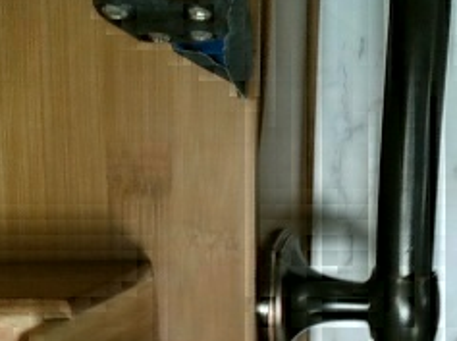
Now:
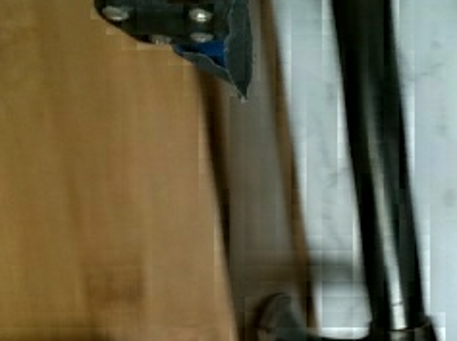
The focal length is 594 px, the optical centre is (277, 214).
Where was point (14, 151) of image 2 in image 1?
[59, 24]
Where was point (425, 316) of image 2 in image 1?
[431, 269]
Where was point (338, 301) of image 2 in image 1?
[336, 254]
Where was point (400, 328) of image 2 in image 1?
[404, 275]
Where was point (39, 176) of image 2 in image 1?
[81, 54]
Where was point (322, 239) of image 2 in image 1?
[329, 192]
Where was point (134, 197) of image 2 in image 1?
[177, 91]
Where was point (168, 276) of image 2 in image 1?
[199, 176]
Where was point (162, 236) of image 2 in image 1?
[200, 135]
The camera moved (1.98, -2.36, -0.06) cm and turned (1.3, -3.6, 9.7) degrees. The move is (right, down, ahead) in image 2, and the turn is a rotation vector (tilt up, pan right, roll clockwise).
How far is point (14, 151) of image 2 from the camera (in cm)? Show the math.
Match in image 1: (59, 24)
Lens distortion: small
Without the rotation = (59, 24) rotated by (-1.3, 3.6, -9.7) degrees = (75, 78)
Disparity in y = 78 - 151 = -73 px
Pixels from centre = 78 - 214 = -136 px
Depth = (focal length × move down - pixels from centre × move ahead) / disparity = (594 × (-2.36) - (-136) × (-0.06)) / (-73) = (-1401.84 - 8.16) / (-73) = -1410 / (-73) = 19.3 cm
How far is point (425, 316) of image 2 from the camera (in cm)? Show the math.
Match in image 1: (431, 269)
Lens distortion: small
Without the rotation = (431, 269) rotated by (-1.3, 3.6, -9.7) degrees = (480, 253)
Disparity in y = 253 - 316 = -63 px
Pixels from centre = 253 - 214 = 39 px
Depth = (focal length × move down - pixels from centre × move ahead) / disparity = (594 × (-2.36) - 39 × (-0.06)) / (-63) = (-1401.84 - (-2.34)) / (-63) = -1399.5 / (-63) = 22.2 cm
